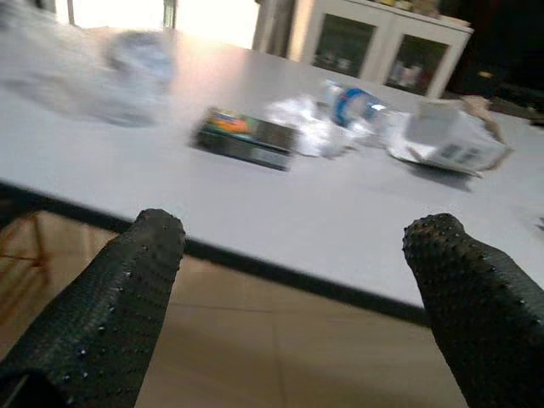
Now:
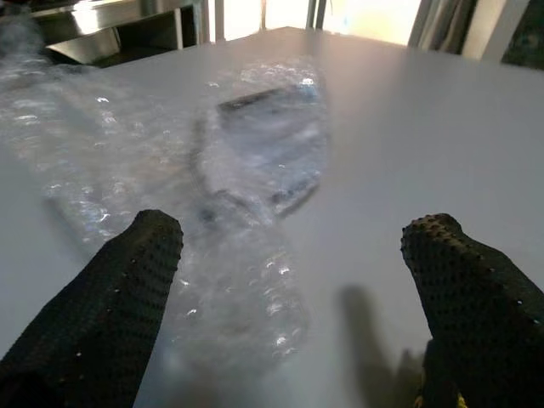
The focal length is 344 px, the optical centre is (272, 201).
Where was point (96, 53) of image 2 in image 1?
out of view
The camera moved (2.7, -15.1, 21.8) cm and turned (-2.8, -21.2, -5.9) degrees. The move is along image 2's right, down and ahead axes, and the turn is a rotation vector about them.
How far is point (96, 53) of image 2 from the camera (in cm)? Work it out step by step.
Same point in image 1: out of view, so can't triangulate
Depth by eye ≈ 89.9 cm
